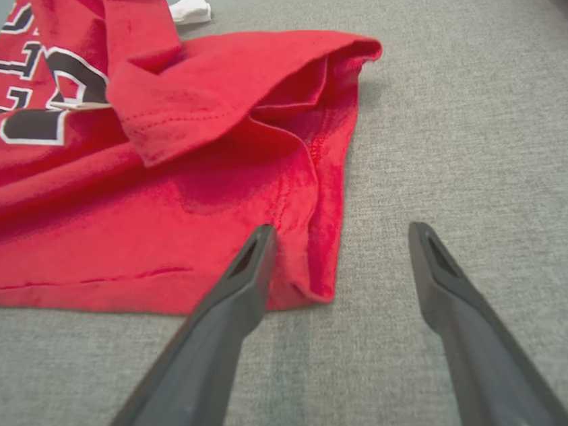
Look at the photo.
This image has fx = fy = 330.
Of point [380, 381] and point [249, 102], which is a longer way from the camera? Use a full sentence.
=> Of point [380, 381] and point [249, 102], the one farther from the camera is point [249, 102].
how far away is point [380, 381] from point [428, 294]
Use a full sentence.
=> A string stretched from point [428, 294] to point [380, 381] would measure 35 millimetres.
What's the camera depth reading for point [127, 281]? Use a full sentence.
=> The picture puts point [127, 281] at a depth of 139 millimetres.
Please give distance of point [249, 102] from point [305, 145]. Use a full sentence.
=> As the crow flies, point [249, 102] to point [305, 145] is 29 millimetres.
